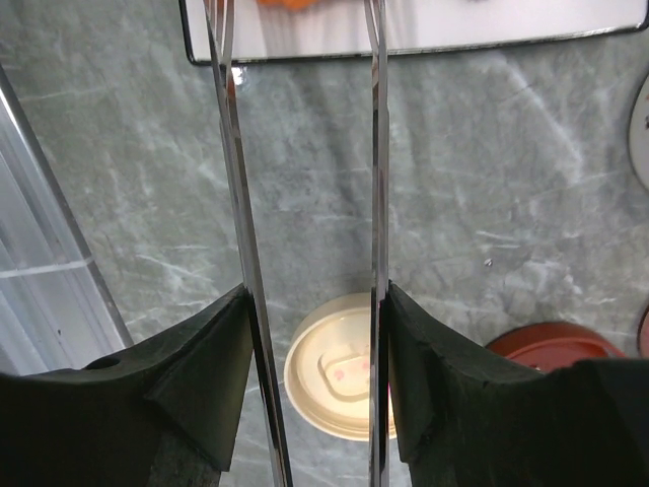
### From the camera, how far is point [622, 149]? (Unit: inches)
About 9.0 in

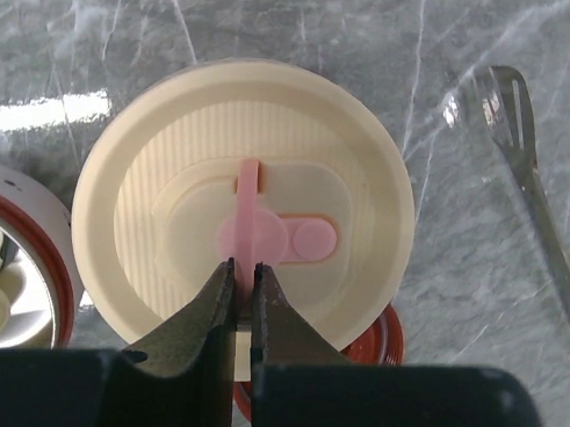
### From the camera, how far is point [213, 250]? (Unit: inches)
About 5.9 in

